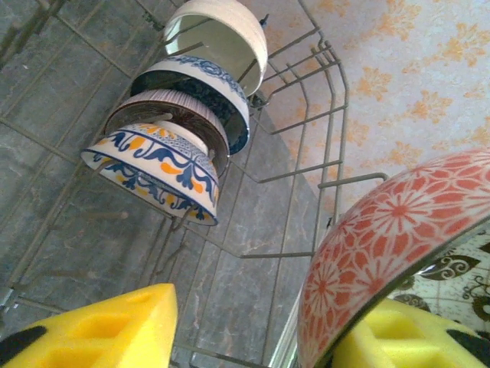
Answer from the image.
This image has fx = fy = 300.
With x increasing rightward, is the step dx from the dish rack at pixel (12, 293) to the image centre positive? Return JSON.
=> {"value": "yes"}
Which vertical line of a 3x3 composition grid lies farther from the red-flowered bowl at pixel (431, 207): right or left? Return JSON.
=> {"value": "left"}
